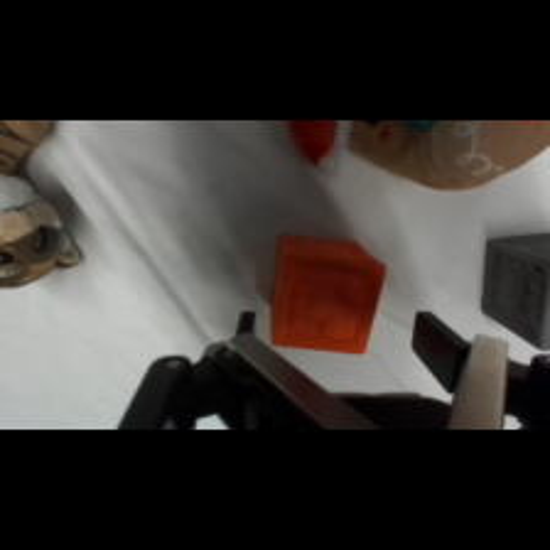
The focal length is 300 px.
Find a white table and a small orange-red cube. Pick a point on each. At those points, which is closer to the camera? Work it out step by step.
White table: pixel (148, 308), depth ≈ 21.7 cm
Small orange-red cube: pixel (325, 295), depth ≈ 16.3 cm
Comparison: 16.3 < 21.7
Closer to the camera: small orange-red cube
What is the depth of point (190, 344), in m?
0.227
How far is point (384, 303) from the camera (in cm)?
21.9
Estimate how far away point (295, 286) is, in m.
0.161
